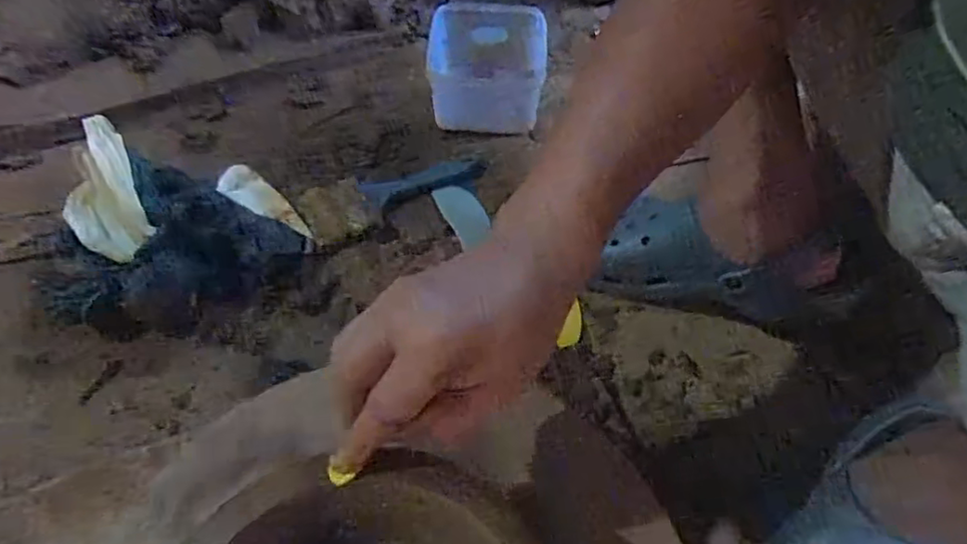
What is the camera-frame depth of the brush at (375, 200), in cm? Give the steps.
Edges: (313, 233), (478, 160)
Real size across the line of sight ≈ 20.1 cm
Apparent size = √((478 − 313)² + (233 − 160)²) = 180 px
Focal length ≈ 640 px
Distance = focal length × real size / apparent size = 640 × 20.1 / 180 = 71.5 cm
